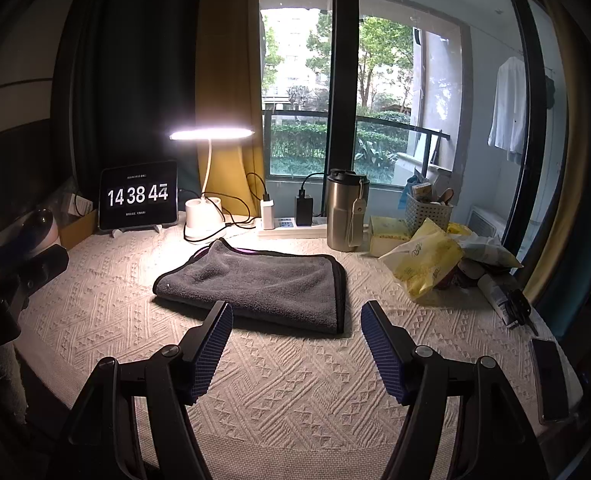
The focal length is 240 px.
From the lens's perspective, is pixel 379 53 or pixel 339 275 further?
pixel 379 53

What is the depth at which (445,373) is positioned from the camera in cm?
5.9

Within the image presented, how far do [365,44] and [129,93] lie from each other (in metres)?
2.50

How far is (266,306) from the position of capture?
0.30 metres

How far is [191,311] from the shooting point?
31.7 centimetres

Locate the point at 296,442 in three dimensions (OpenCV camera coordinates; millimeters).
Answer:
(0, 191, 162)

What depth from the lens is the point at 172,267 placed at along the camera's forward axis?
41.0 cm

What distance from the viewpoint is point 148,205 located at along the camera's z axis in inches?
20.98

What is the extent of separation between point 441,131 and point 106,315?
2.65 meters

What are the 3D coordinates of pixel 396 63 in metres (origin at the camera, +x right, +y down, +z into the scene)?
(1.100, -1.946, 1.889)

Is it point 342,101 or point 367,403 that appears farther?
point 342,101

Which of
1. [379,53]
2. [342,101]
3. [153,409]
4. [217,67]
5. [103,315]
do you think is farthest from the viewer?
[379,53]

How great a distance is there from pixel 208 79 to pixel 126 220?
1.352 feet

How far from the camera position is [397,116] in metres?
2.16

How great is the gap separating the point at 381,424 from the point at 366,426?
0.02m

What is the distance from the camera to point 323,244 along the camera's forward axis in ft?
1.73

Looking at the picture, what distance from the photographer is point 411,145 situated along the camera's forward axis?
2.05m

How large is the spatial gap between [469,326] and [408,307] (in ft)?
0.36

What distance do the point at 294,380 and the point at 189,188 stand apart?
1.821 feet

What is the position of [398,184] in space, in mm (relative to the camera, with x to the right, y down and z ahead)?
(1128, -615, 2381)

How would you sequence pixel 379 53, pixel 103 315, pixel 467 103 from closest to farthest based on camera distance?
pixel 103 315
pixel 467 103
pixel 379 53

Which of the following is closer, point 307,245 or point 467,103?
point 307,245

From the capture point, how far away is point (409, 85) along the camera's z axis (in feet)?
6.57
